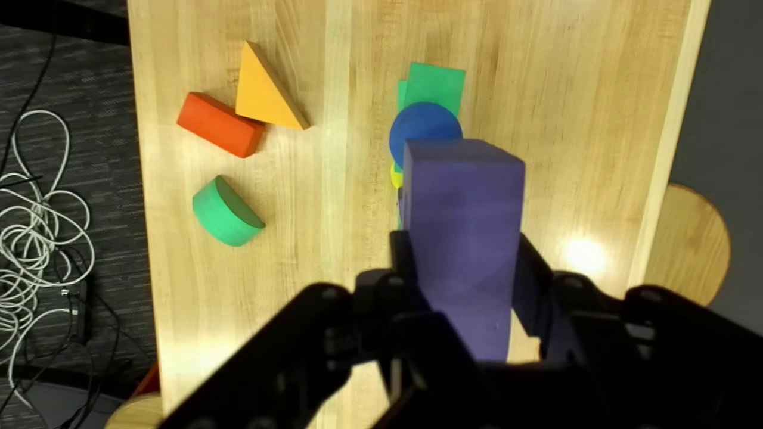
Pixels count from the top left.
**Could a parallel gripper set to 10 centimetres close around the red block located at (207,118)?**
Yep.

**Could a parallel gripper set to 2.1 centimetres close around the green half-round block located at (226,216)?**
Nope.

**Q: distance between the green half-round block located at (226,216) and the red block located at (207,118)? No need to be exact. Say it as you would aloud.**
Ten centimetres.

